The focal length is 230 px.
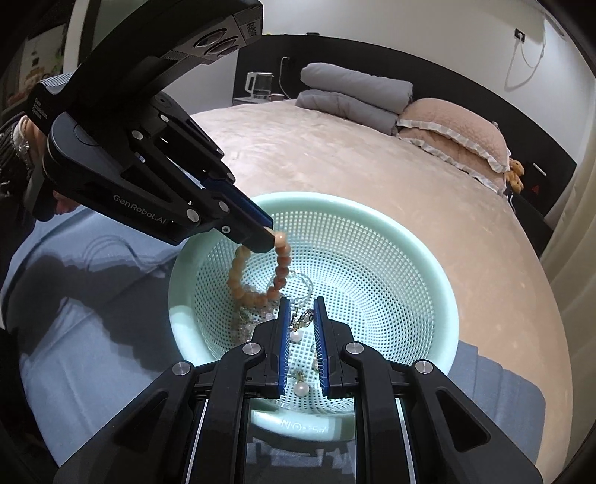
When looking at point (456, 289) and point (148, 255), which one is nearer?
point (148, 255)

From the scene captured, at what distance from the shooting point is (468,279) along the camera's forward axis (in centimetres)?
27.6

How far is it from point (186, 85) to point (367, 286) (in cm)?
201.1

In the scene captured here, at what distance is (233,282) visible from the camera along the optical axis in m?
0.18

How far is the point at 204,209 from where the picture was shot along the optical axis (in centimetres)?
11.1

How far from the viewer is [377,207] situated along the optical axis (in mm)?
373

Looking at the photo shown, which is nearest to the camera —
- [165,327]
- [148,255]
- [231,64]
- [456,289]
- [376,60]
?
[165,327]

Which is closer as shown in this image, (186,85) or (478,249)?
(478,249)

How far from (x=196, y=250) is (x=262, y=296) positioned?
74 mm

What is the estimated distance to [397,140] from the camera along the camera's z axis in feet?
2.99

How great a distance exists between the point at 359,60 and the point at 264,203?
1.60m

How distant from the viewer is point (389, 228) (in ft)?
0.66

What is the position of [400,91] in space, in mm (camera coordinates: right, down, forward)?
(527, -788, 866)

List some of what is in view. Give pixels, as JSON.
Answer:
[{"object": "peach bead bracelet", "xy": [246, 283]}, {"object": "small silver earring", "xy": [304, 318]}, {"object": "mint-green mesh basket", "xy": [428, 268]}]

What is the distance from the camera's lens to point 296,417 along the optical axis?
7.9 cm

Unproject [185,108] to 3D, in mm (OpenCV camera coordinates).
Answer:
(-926, -1168, 1491)

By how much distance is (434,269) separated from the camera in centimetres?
16.2

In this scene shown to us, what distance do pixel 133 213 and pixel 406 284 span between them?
20.3 centimetres
